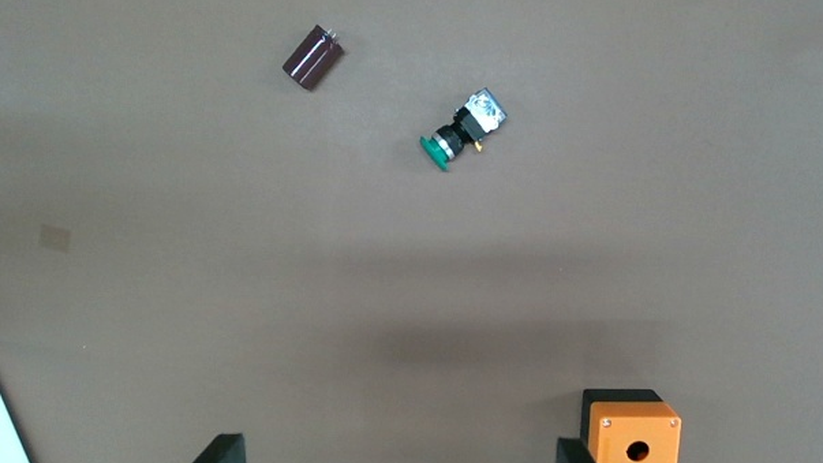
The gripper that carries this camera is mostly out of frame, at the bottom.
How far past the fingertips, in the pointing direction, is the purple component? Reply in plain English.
The gripper's remaining advance to be level with the purple component is 336 millimeters.
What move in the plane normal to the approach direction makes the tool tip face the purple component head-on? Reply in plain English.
The in-plane displacement between the gripper axis and the purple component amounts to 94 millimeters left and 208 millimeters up.
